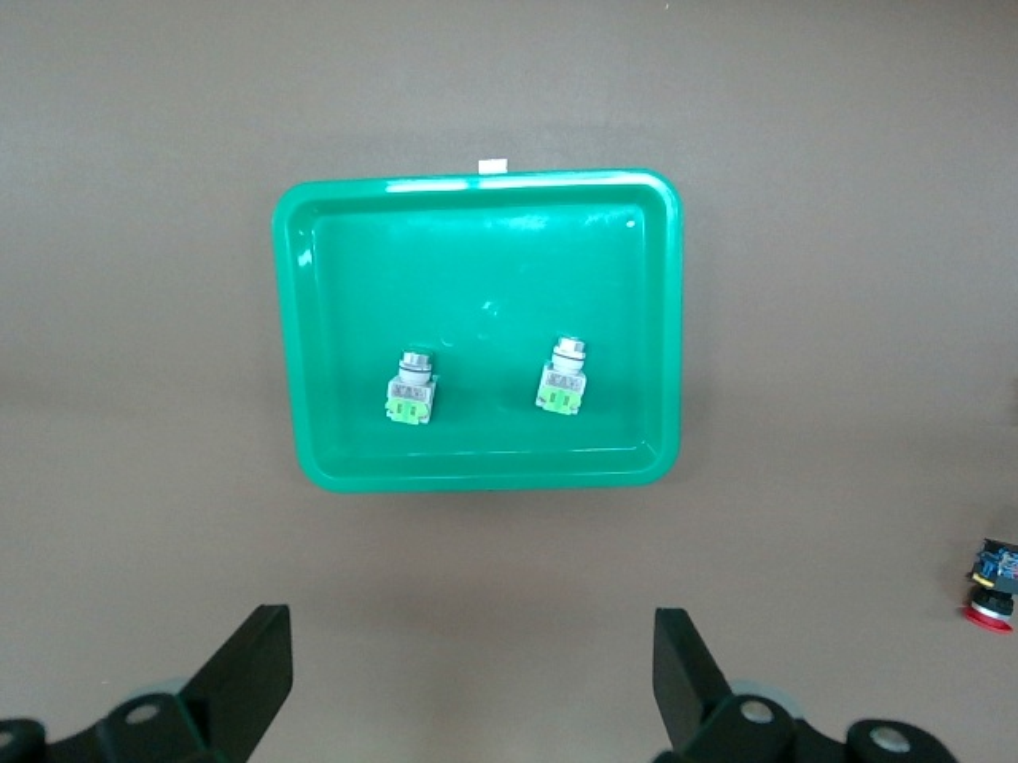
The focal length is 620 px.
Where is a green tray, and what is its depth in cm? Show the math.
Position in the image: (468, 269)
Edges: (283, 338), (679, 325)
Apparent size = sqrt((679 - 283)^2 + (338 - 325)^2) = 396 px
Actual size ≈ 32.9 cm
Distance = focal length * actual size / apparent size = 620 * 32.9 / 396 = 51.5 cm
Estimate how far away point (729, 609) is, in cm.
59.0
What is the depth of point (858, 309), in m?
0.528
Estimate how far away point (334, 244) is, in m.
0.526
